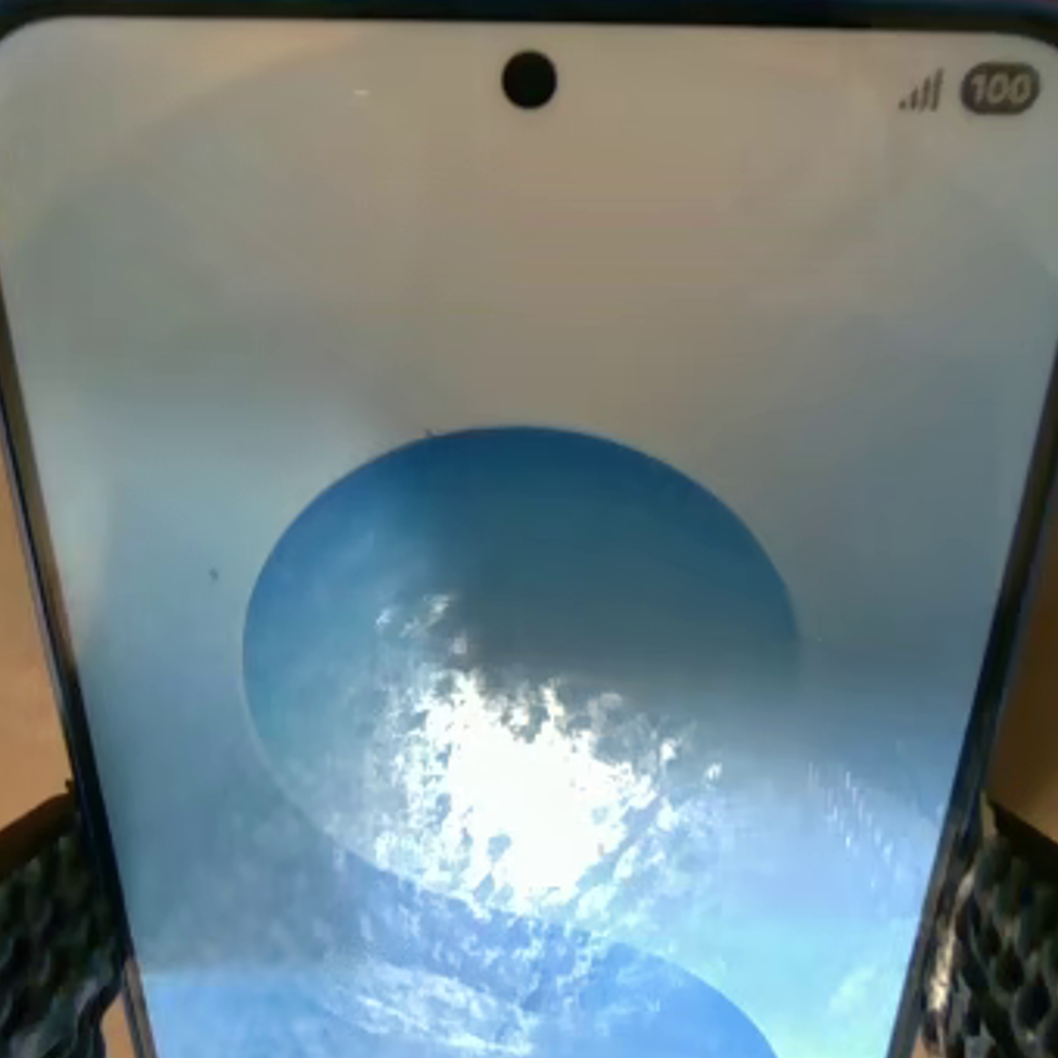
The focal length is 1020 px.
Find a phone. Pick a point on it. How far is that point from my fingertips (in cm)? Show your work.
Where the fingertips would meet: pixel (521, 860), depth ≈ 9.5 cm
Phone: pixel (539, 300), depth ≈ 6.6 cm
Ahead = object depth − fingertip depth = 6.6 − 9.5 = -2.9 cm
Right of the fingertips ≈ 0.1 cm
Down from the fingertips ≈ -4.7 cm
Straight-line distance = √(ahead² + right² + down²) = √((-2.9)² + 0.1² + (-4.7)²) = 5.5 cm
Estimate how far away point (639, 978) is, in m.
0.089
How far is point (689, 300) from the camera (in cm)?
6.5
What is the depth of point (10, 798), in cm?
10.1
